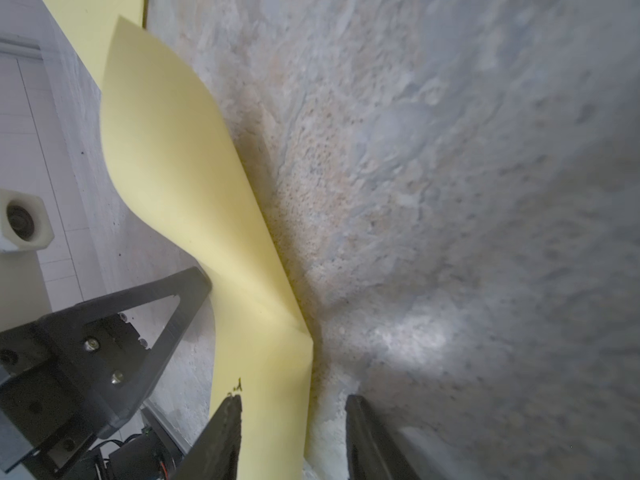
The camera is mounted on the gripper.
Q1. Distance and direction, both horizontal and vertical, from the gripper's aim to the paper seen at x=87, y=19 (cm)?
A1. About 12.7cm left and 13.5cm up.

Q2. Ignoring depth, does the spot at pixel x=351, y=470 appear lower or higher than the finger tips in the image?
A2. The spot at pixel x=351, y=470 is lower in the image.

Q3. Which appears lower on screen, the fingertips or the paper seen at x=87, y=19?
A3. In the shot, the fingertips appear lower than the paper seen at x=87, y=19.

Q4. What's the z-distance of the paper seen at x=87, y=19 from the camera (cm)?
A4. I'd say 16.4cm.

